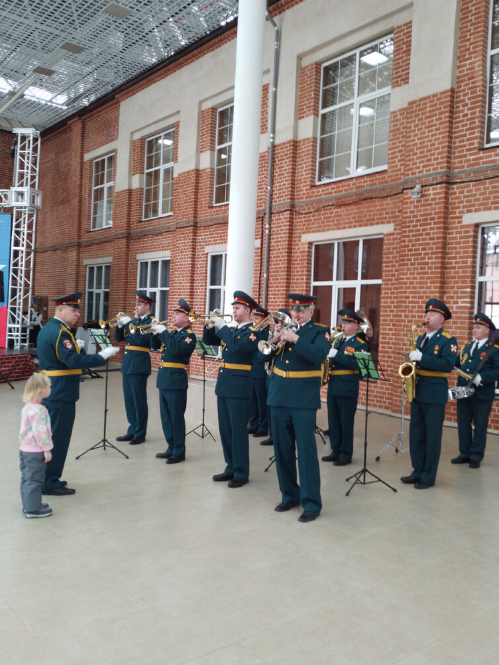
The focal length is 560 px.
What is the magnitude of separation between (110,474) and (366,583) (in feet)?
10.7

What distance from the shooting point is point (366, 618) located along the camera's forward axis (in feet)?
10.8

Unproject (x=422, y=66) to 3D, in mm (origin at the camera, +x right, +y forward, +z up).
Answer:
(2950, 9390, 4539)

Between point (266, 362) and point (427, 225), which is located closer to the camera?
point (266, 362)

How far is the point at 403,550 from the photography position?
428cm

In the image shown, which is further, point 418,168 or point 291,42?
point 291,42

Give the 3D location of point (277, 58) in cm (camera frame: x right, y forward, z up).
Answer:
(63, 1223, 604)

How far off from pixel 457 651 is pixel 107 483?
3.78 metres

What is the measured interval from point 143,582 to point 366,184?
8707mm

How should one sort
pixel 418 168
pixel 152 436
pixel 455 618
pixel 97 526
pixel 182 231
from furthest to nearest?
pixel 182 231
pixel 418 168
pixel 152 436
pixel 97 526
pixel 455 618

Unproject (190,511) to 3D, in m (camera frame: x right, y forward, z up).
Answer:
(-0.52, 5.01, -1.58)

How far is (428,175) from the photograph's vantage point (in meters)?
9.31

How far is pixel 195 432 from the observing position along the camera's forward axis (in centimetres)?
837

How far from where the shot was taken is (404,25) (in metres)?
9.91

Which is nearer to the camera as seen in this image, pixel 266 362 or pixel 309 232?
pixel 266 362

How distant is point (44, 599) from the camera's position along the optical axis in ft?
11.2

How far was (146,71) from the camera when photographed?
16473 mm

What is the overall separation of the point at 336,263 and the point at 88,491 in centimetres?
736

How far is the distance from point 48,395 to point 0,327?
10798mm

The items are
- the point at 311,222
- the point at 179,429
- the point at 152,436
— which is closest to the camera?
the point at 179,429

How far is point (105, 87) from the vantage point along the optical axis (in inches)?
716

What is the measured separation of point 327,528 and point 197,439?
3527 mm

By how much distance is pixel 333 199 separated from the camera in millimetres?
11169
